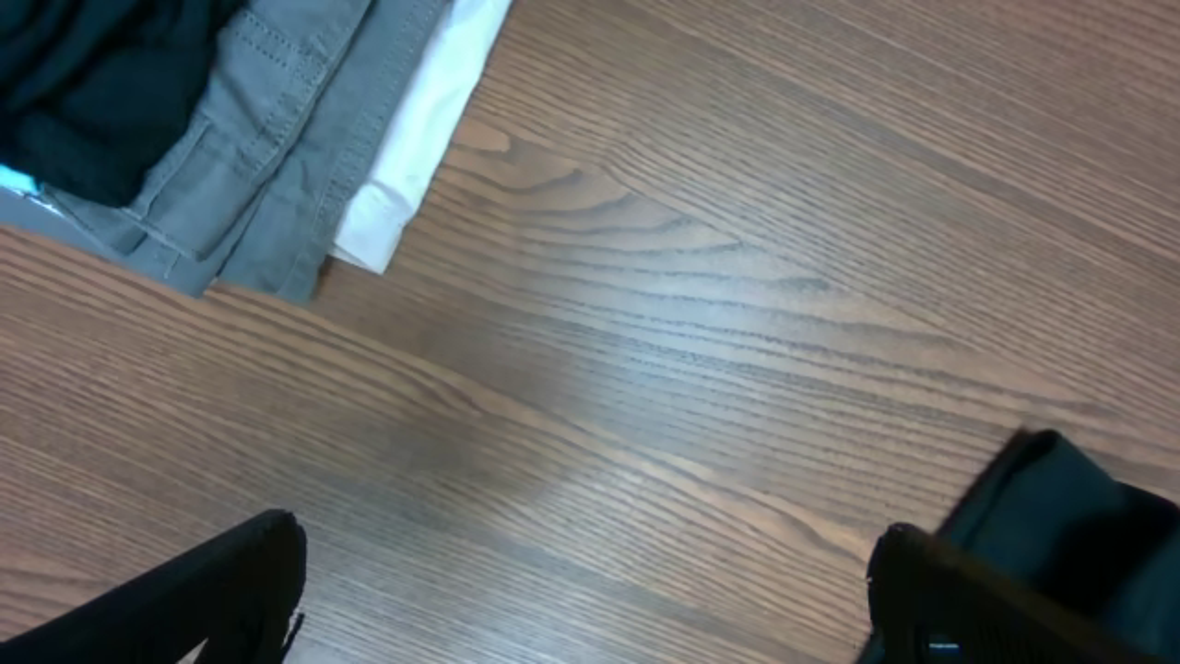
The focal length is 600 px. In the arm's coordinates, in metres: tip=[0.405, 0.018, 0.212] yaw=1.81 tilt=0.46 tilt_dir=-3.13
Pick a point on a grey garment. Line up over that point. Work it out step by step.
Grey garment: pixel (235, 211)
Spot straight below the gripper: (543, 394)
Offset right in the picture ≈ -0.126 m
Offset up in the picture ≈ 0.080 m
Picture right, in the arm's axes = (cos(yaw), sin(yaw)) = (cos(1.81), sin(1.81)) = (-0.237, 0.972)
Picture up, in the arm's axes = (-sin(yaw), cos(yaw)) = (-0.972, -0.237)
Move = offset right * picture right + offset up * picture up = -0.126 * (-0.237, 0.972) + 0.080 * (-0.972, -0.237) = (-0.048, -0.141) m
Target = tip + move = (0.405, 0.018) + (-0.048, -0.141) = (0.357, -0.123) m
Distance to move = sqrt((-0.048)^2 + (-0.141)^2) = 0.149 m
Lined up to begin with (within 0.02 m)? 0.149 >= 0.02, so no
